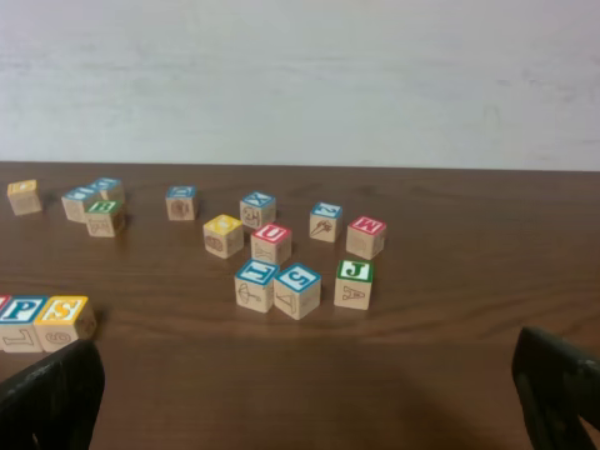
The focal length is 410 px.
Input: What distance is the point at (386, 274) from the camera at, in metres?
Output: 0.399 metres from the camera.
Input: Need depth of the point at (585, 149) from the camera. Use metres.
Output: It's roughly 0.620 metres from the lens.
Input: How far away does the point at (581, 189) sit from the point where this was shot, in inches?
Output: It's 22.7 inches away.
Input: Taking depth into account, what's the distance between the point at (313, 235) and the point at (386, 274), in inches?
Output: 3.7 inches
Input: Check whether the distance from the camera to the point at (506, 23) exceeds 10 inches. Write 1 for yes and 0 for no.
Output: 1
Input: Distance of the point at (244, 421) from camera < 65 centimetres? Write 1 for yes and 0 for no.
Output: 1
